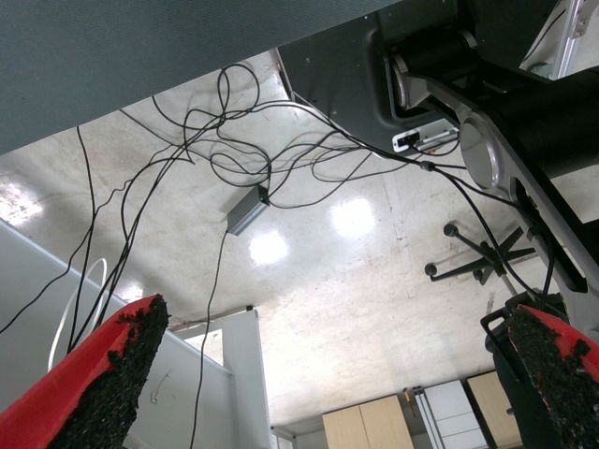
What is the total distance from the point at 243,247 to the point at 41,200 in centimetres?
78.8

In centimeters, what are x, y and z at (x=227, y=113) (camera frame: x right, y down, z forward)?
(-24.7, -36.2, 115.1)

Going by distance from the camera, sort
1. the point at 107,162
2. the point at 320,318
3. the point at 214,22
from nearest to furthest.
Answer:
the point at 214,22 < the point at 107,162 < the point at 320,318

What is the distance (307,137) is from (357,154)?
221 millimetres

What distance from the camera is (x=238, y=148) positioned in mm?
1266

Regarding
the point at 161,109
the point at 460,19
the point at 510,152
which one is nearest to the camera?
the point at 510,152

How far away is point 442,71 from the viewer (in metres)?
0.726

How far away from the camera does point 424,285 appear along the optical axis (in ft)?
7.531

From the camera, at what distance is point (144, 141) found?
3.852 feet

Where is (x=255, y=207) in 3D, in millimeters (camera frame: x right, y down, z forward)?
(-190, -77, 1367)

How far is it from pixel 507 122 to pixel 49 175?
1.350 meters

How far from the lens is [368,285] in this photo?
7.086 feet

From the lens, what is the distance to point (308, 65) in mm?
796

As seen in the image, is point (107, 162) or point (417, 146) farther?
point (107, 162)

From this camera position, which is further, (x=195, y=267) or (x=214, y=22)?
(x=195, y=267)

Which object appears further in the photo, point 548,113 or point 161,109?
point 161,109

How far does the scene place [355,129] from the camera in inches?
36.09

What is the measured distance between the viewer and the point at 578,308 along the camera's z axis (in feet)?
1.268

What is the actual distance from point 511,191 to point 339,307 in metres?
1.922

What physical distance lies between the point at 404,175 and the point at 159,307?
1.515 metres

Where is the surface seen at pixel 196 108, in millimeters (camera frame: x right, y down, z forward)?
(-339, -370, 1121)

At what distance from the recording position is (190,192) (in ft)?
4.512

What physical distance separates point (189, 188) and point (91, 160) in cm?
33.1
